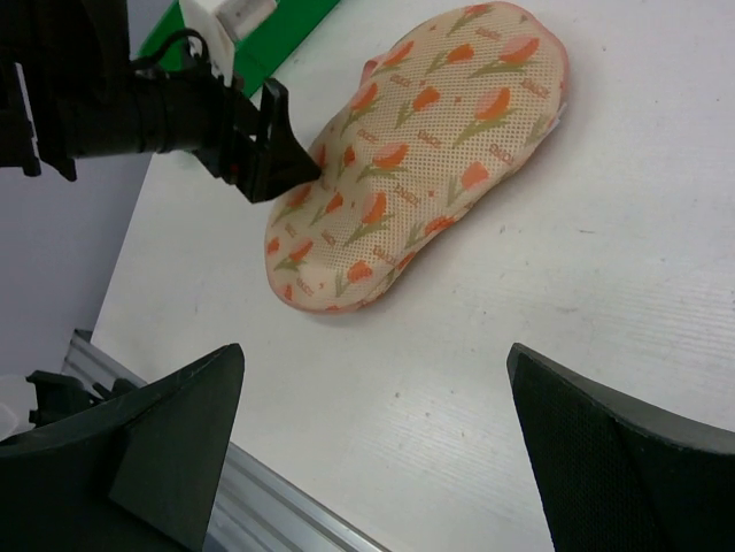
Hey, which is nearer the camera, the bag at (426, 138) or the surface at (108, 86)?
The surface at (108, 86)

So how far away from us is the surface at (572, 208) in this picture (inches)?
13.0 inches

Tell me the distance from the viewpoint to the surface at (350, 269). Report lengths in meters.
0.365 meters

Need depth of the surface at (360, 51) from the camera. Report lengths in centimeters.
50.3 centimeters

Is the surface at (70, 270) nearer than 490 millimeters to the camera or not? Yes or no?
No

